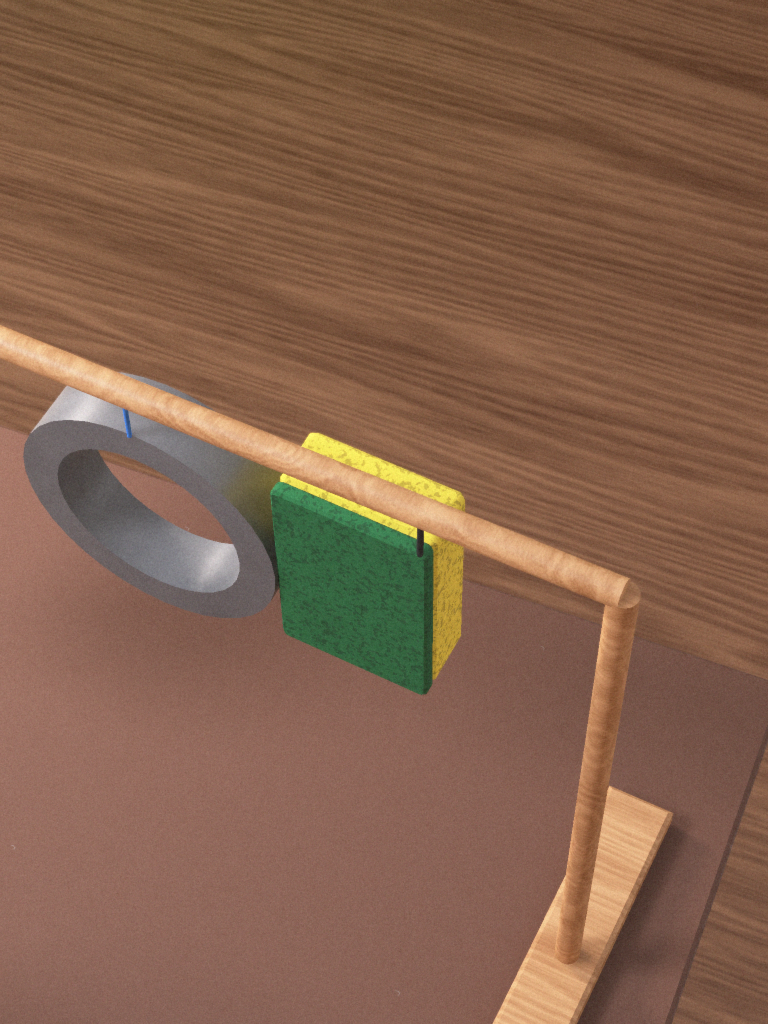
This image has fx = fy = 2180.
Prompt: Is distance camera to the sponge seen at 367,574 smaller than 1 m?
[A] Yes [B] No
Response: [A]

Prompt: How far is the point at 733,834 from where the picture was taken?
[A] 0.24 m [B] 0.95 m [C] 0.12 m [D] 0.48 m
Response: [B]

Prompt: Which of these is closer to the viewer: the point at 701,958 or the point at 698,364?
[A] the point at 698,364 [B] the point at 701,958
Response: [B]

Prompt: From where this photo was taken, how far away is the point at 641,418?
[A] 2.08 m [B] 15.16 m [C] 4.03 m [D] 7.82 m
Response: [A]

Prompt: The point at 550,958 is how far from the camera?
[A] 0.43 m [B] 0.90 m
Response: [B]

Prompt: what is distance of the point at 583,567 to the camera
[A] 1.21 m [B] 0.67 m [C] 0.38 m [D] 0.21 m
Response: [B]

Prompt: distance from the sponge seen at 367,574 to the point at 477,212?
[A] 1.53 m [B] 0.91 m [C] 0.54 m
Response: [A]

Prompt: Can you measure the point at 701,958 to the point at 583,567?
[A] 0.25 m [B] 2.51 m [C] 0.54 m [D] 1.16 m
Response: [D]

